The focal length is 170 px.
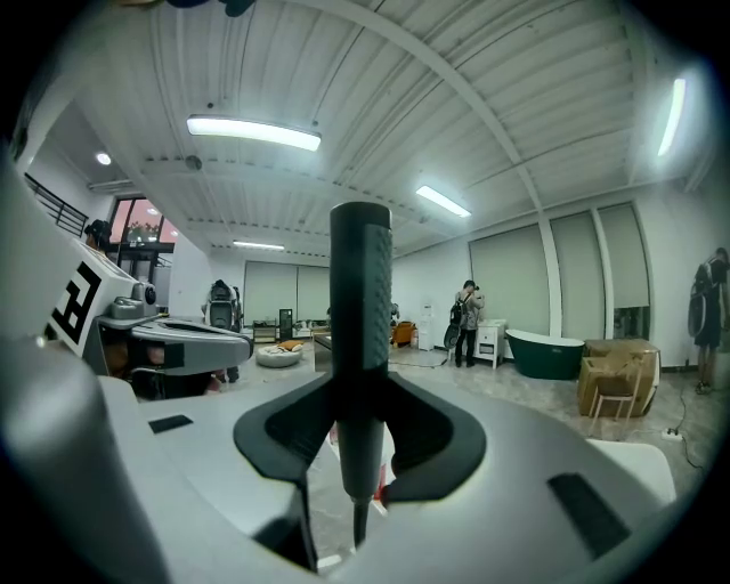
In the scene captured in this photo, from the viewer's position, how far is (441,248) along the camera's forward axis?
403.1 cm

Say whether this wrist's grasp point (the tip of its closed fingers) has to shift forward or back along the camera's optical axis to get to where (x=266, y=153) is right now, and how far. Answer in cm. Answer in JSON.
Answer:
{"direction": "forward", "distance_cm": 139.8}

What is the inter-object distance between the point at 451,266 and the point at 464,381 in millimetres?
2560

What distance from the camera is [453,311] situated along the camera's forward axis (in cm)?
285.9

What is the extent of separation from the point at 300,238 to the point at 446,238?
346.7 centimetres

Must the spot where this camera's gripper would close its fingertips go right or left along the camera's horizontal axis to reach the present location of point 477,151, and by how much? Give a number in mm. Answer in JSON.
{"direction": "right", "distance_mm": 1294}

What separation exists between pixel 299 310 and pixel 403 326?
3388 millimetres

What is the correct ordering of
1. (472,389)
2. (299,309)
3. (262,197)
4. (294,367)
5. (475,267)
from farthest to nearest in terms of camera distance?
(299,309), (475,267), (294,367), (262,197), (472,389)

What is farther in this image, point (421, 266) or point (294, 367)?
point (421, 266)

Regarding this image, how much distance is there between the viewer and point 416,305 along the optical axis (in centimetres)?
461.1

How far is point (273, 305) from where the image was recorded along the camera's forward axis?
5.137 metres

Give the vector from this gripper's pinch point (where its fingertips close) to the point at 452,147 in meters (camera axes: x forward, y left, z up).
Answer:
(1.397, -0.977, 1.639)

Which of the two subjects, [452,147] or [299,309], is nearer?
[452,147]

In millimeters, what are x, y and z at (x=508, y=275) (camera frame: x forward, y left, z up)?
(2748, -2713, 244)

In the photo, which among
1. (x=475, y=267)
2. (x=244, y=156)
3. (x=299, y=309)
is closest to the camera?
(x=244, y=156)

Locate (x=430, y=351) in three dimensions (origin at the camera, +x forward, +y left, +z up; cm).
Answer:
(373.5, -149.6, -148.1)

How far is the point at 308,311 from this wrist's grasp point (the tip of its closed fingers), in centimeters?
590.5

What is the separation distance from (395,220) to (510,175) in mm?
2191

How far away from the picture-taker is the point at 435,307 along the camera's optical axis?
4.098 meters

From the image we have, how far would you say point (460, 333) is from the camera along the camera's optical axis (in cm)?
281.6

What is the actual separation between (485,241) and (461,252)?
590mm

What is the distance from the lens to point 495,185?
78.20 inches

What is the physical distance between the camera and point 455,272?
369.6cm

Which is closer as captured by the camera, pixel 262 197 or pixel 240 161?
pixel 240 161

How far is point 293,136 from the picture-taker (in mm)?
1117

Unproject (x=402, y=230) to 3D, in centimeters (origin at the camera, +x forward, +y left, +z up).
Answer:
(387.7, -84.0, 134.1)

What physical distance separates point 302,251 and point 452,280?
4.436m
